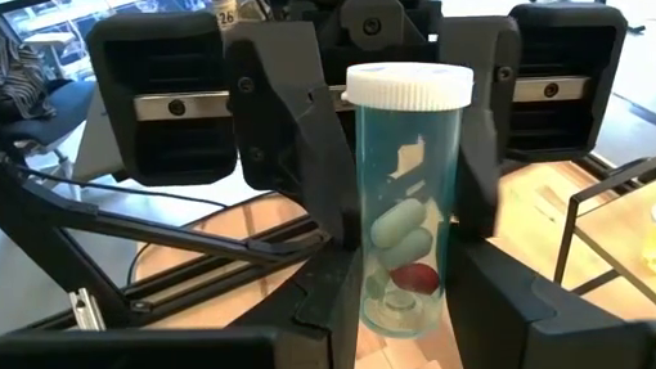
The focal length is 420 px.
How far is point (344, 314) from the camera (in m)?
0.07
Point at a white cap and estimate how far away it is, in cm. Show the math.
Location: (412, 86)
Endpoints: (346, 87), (472, 87)
Size in pixels = 472 - 346 = 126 px
Actual size: about 2.6 cm
Distance = focal length * actual size / size in pixels = 420 * 2.6 / 126 = 8.7 cm
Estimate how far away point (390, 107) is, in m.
0.09
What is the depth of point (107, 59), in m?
0.14
